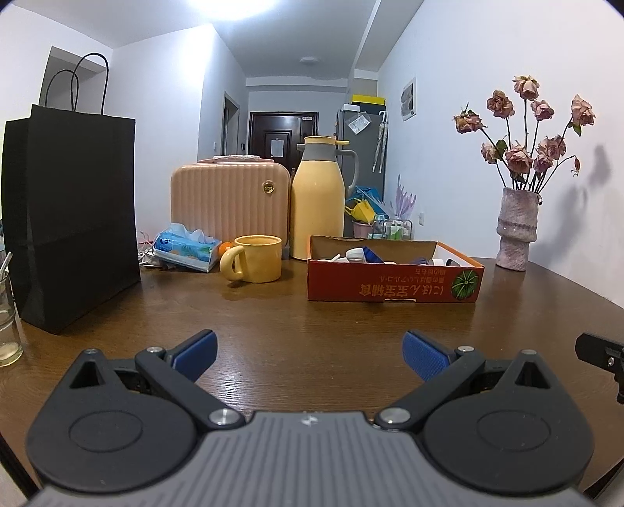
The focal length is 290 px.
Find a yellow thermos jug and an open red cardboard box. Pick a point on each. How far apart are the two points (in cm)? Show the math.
Yellow thermos jug: pixel (318, 207), depth ≈ 69.8 cm
Open red cardboard box: pixel (394, 287), depth ≈ 48.0 cm
Difference across the image ≈ 21.3 cm
Depth difference = 69.8 - 48.0 = 21.8 cm
Distance = √(difference across the image² + depth difference²) = √(21.3² + 21.8²) = 30.5 cm
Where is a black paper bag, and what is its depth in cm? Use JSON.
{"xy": [70, 211], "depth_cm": 31.8}
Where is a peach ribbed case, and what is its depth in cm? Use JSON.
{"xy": [230, 203], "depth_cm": 68.1}
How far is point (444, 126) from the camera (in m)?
1.615
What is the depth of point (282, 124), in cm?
460.7
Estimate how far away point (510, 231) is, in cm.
70.3
